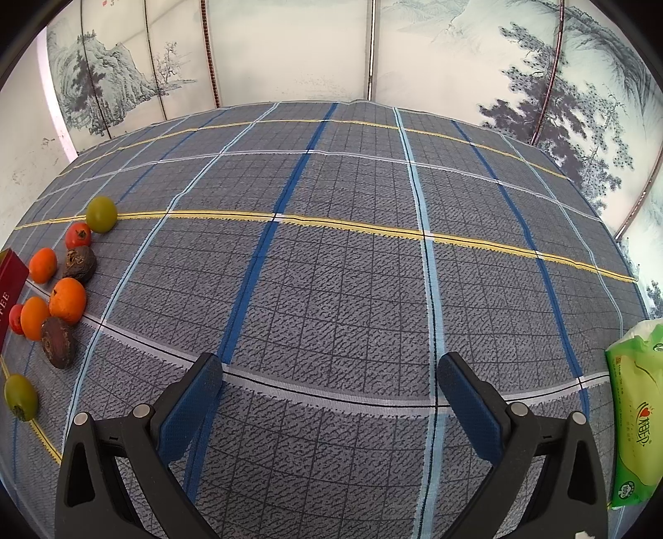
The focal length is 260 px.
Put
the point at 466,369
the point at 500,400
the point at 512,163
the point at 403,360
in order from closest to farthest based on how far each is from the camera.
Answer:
the point at 500,400 → the point at 466,369 → the point at 403,360 → the point at 512,163

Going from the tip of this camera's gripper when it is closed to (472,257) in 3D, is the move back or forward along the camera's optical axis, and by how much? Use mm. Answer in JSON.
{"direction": "forward", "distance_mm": 23}

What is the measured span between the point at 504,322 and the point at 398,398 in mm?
79

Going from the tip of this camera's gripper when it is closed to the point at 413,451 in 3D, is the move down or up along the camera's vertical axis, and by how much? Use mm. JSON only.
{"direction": "down", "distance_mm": 36}

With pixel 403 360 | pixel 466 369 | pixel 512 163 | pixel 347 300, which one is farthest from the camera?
pixel 512 163

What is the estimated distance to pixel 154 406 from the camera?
6.1 centimetres

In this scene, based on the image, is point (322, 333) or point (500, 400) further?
point (322, 333)

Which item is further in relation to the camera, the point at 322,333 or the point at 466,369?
the point at 322,333

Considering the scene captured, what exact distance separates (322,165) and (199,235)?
0.413ft

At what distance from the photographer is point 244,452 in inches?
3.43

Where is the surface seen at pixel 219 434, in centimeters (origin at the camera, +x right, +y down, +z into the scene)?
(-4.9, 6.8, 9.1)

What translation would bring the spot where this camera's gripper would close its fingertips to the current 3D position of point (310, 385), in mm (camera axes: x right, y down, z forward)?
(-10, 10, -22)

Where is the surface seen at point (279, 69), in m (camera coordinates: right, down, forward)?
(-0.149, -0.624, 0.548)

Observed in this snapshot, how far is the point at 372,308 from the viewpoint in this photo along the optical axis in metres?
0.131

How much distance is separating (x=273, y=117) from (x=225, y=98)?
54.1 cm

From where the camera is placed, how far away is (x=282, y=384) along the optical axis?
4.21 inches

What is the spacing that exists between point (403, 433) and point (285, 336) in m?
0.071

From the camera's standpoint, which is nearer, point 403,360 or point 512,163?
point 403,360

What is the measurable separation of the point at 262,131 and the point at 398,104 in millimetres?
515

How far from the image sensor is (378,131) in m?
0.276

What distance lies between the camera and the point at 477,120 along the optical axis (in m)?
0.509

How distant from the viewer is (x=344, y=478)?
0.082 m

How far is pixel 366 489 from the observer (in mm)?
78

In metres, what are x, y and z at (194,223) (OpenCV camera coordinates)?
(-0.105, -0.045, 0.173)

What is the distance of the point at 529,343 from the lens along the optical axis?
0.373ft

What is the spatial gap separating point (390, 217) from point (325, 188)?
0.058 m

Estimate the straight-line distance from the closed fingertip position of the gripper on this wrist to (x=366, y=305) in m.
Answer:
0.030
